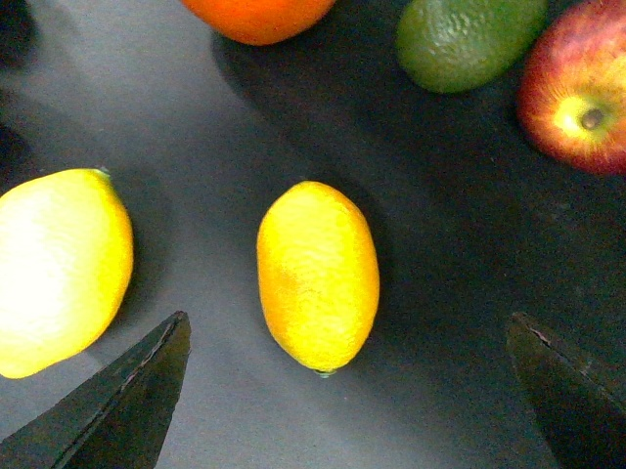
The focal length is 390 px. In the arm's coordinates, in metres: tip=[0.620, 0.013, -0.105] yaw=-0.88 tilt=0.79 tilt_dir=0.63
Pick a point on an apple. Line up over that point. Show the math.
Apple: pixel (577, 87)
Where the gripper would land: (322, 332)
Gap right in the picture ≈ 0.102 m
Gap up in the picture ≈ 0.100 m
Picture right, in the arm's axes = (cos(yaw), sin(yaw)) = (cos(-0.88), sin(-0.88)) = (0.637, -0.771)
Picture up, in the arm's axes = (-sin(yaw), cos(yaw)) = (0.771, 0.637)
Move = gap right * picture right + gap up * picture up = 0.102 * (0.637, -0.771) + 0.100 * (0.771, 0.637) = (0.142, -0.015) m
Target = tip + move = (0.620, 0.013) + (0.142, -0.015) = (0.762, -0.002) m
Distance to move = sqrt(0.142^2 + (-0.015)^2) = 0.143 m
Lined up already (within 0.02 m)? 0.143 >= 0.02, so no
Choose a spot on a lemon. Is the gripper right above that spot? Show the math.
Lemon: pixel (319, 277)
Where the gripper would land: (322, 332)
Gap right in the picture ≈ -0.002 m
Gap up in the picture ≈ 0.021 m
Picture right, in the arm's axes = (cos(yaw), sin(yaw)) = (cos(-0.88), sin(-0.88)) = (0.637, -0.771)
Picture up, in the arm's axes = (-sin(yaw), cos(yaw)) = (0.771, 0.637)
Move = gap right * picture right + gap up * picture up = -0.002 * (0.637, -0.771) + 0.021 * (0.771, 0.637) = (0.015, 0.015) m
Target = tip + move = (0.620, 0.013) + (0.015, 0.015) = (0.635, 0.028) m
Distance to move = sqrt(0.015^2 + 0.015^2) = 0.021 m
Lined up (within 0.02 m)? 0.021 >= 0.02, so no
